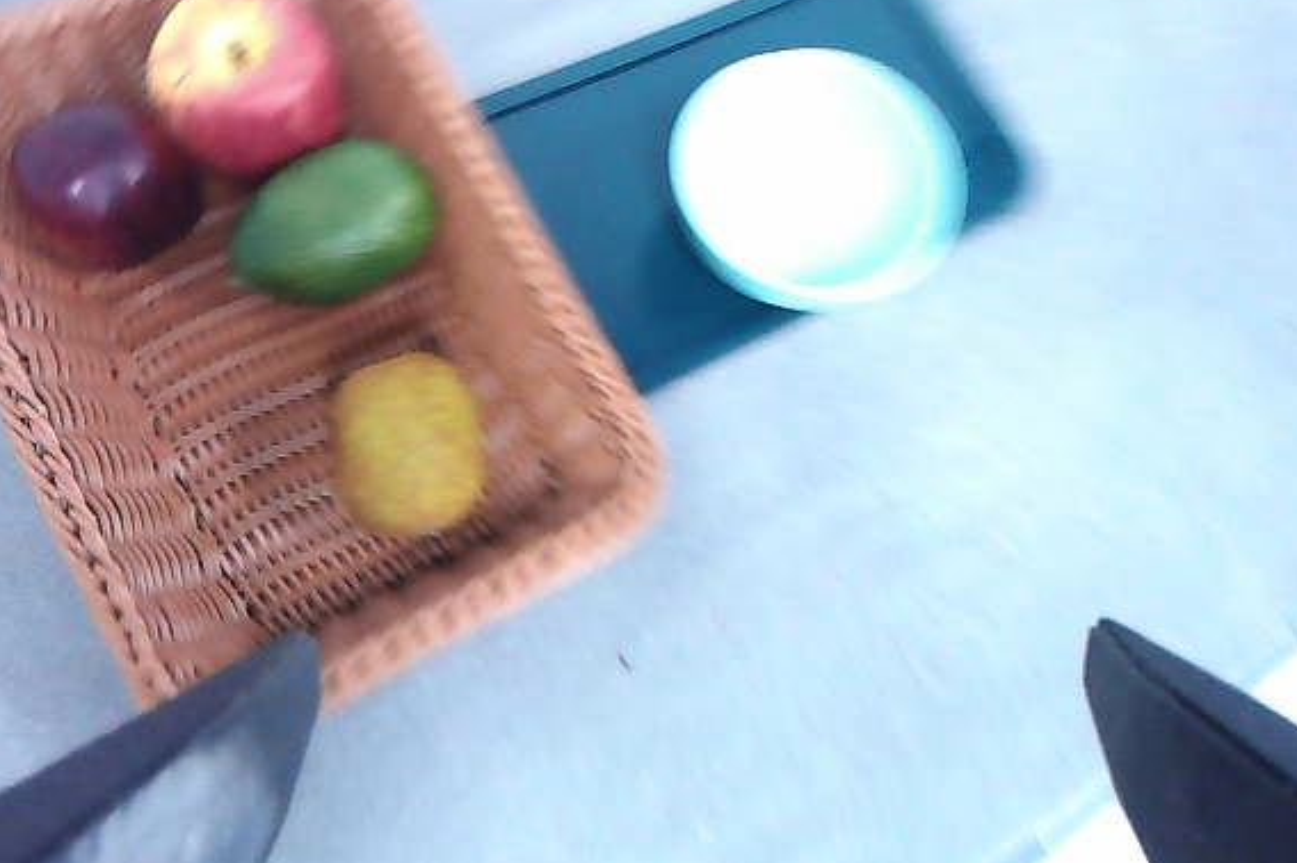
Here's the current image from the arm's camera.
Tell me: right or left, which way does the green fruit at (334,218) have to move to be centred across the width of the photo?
right
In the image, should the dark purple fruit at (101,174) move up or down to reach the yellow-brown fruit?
down
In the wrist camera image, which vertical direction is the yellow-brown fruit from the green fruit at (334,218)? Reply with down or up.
down
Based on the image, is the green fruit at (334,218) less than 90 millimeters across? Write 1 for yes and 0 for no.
1
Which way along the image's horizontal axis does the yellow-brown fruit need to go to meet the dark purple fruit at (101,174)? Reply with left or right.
left
